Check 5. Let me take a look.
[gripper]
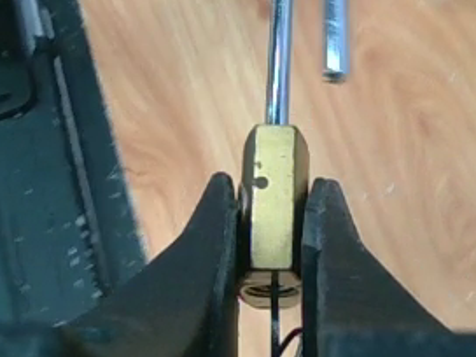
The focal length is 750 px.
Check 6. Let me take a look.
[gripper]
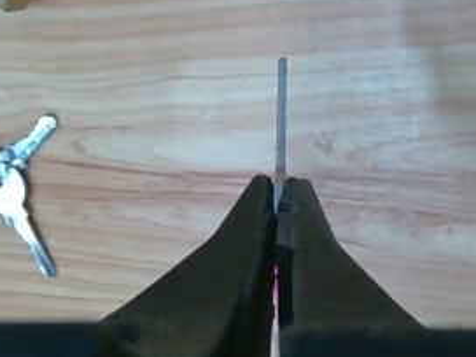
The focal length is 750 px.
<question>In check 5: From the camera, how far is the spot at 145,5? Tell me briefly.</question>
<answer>The depth is 49.4 cm.</answer>
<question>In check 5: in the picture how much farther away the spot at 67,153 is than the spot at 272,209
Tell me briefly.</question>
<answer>The spot at 67,153 is farther by 34.7 cm.</answer>
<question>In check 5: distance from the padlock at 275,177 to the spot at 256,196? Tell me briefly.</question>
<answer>Roughly 0.5 cm.</answer>
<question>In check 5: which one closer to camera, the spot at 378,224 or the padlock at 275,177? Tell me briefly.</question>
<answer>Closer: the padlock at 275,177</answer>
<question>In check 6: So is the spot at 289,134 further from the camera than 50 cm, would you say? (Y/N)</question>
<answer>N</answer>
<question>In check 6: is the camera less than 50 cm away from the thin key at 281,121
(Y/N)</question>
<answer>Y</answer>
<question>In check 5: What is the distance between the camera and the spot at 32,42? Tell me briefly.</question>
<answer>About 50.1 cm.</answer>
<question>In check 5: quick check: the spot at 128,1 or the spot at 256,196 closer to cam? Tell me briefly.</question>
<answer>It looks like the spot at 256,196 is nearer.</answer>
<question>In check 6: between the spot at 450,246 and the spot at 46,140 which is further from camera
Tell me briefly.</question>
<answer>My answer is the spot at 46,140.</answer>
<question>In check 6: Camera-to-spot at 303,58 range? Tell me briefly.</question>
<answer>Depth: 19.6 cm.</answer>
